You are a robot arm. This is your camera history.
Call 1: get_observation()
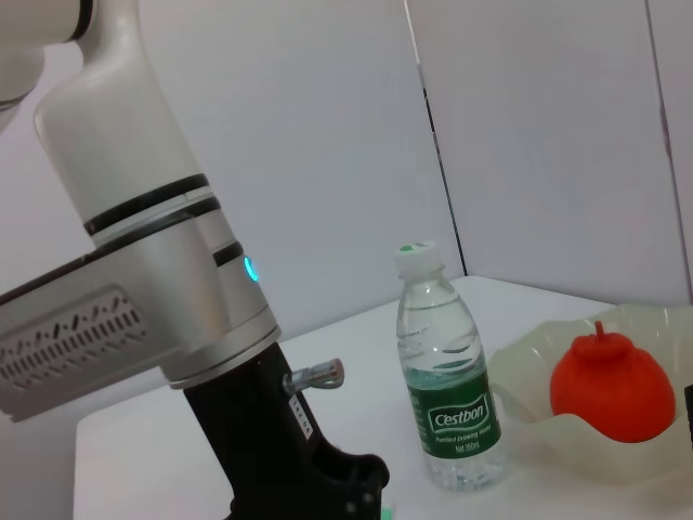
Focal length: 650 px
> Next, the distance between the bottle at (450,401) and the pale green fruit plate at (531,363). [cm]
13.4
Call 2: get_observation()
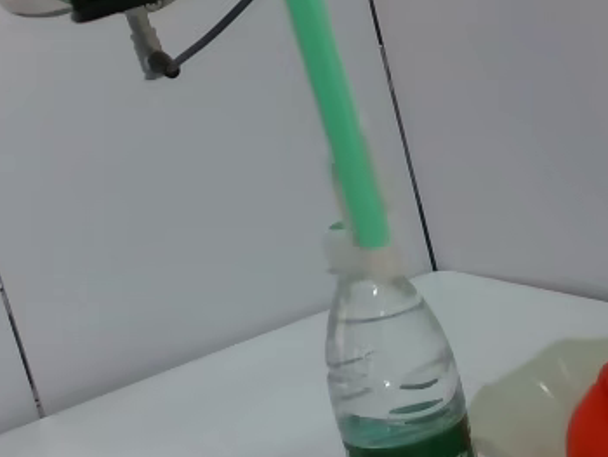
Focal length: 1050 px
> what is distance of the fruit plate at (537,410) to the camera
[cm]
56.8
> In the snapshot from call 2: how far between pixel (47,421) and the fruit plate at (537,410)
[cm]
46.5
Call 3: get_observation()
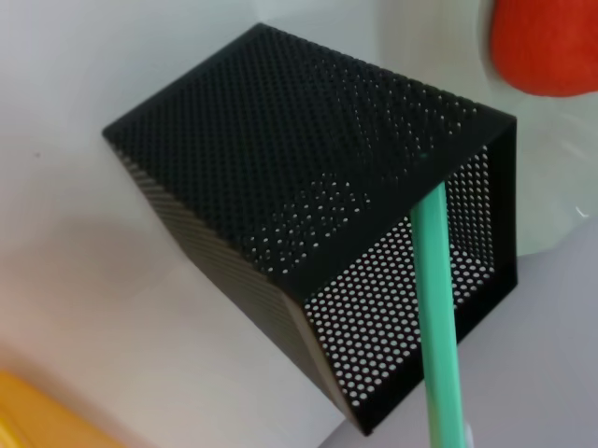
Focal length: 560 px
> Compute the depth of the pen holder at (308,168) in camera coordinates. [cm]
14.5
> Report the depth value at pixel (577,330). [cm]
40.0
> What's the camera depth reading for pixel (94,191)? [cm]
19.6
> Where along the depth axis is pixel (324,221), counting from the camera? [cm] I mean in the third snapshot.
13.1
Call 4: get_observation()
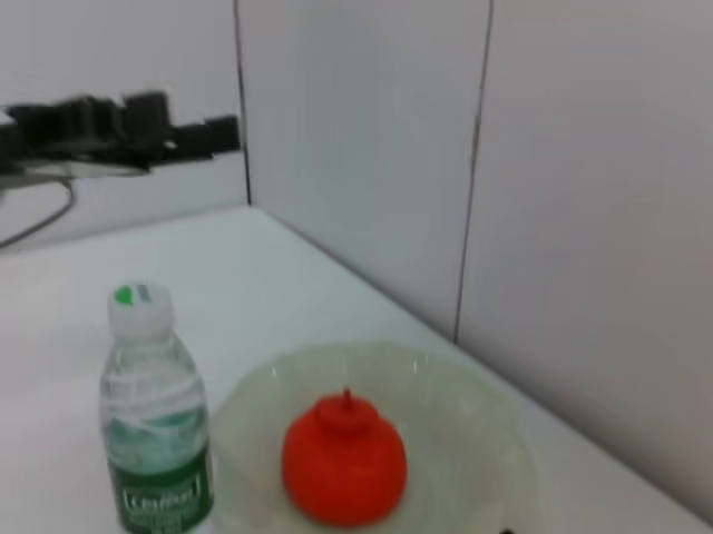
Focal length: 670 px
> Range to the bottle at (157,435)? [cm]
37.6
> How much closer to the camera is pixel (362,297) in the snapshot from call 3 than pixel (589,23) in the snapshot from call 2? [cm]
57.0
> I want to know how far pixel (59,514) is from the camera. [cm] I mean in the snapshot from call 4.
45.9
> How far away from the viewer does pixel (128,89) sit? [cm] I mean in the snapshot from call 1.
29.2
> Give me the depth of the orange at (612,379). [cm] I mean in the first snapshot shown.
47.4
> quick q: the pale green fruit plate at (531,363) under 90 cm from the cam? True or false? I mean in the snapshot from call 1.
true
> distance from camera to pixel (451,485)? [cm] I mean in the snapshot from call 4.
48.0
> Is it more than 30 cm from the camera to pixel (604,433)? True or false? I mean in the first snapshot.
true
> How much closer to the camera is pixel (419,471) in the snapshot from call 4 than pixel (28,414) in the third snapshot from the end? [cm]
40.5
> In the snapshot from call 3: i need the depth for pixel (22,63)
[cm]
16.4
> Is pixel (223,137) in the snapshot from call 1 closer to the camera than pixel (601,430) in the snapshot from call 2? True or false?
false
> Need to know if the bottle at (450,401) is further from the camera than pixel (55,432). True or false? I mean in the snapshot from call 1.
false
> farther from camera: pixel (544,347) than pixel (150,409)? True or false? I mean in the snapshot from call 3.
true
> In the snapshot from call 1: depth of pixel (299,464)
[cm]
32.3
